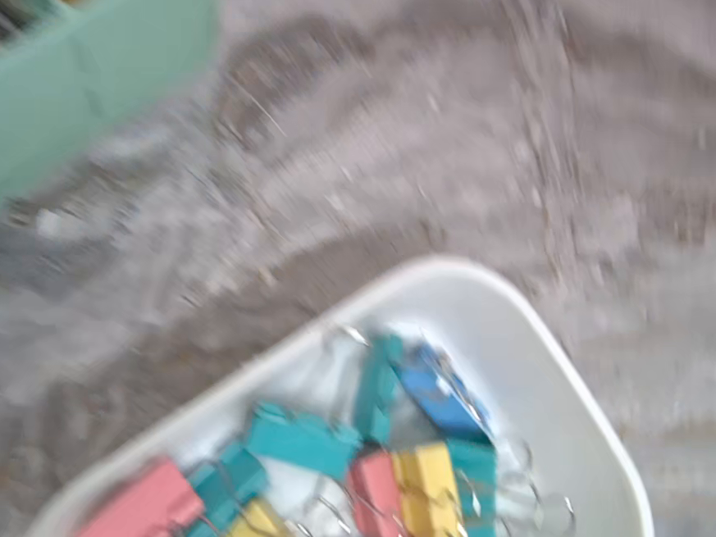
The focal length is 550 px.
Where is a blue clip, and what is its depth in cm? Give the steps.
Location: (294, 438)
Edge pixels: (253, 424), (353, 456)
Span in pixels = √((353 - 253)² + (456 - 424)²) = 105 px
Physical span ≈ 5.0 cm
Depth = focal length × physical span / span in pixels = 550 × 5.0 / 105 = 26.2 cm
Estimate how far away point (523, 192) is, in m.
0.342
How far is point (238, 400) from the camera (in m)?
0.276
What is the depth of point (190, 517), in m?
0.242
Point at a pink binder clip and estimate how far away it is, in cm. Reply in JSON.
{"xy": [152, 509], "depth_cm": 23.9}
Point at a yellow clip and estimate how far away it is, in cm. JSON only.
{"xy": [426, 479], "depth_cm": 24.0}
